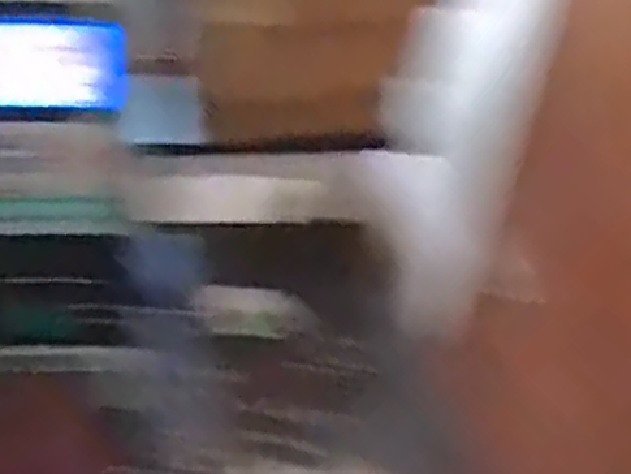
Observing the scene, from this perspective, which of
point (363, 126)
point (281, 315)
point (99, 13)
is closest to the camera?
point (99, 13)

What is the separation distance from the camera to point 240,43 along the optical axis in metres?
0.817

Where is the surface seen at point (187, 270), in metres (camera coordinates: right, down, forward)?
(-0.111, 0.029, 0.826)

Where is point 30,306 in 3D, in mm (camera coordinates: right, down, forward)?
(-173, 42, 568)

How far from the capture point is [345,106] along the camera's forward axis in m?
0.950

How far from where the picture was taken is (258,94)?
0.878 meters

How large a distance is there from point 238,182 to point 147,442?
402 mm

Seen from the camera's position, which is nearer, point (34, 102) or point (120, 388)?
point (34, 102)

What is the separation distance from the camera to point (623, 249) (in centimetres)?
111.2

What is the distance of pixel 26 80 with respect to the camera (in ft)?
1.598

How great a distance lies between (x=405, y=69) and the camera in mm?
961

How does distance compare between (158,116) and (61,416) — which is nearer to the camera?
(61,416)

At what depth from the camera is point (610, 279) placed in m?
1.110

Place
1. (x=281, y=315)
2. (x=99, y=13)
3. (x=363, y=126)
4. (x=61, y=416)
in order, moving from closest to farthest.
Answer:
(x=99, y=13) → (x=61, y=416) → (x=281, y=315) → (x=363, y=126)

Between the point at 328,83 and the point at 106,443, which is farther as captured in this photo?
the point at 328,83

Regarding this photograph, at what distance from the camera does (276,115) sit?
909 millimetres

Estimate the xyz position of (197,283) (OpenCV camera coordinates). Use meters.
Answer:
(-0.105, 0.041, 0.842)

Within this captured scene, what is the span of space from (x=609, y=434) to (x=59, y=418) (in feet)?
2.207

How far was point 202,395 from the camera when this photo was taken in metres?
0.683

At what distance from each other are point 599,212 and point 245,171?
0.499m

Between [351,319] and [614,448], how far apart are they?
0.307 m

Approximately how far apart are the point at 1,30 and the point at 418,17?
522 millimetres
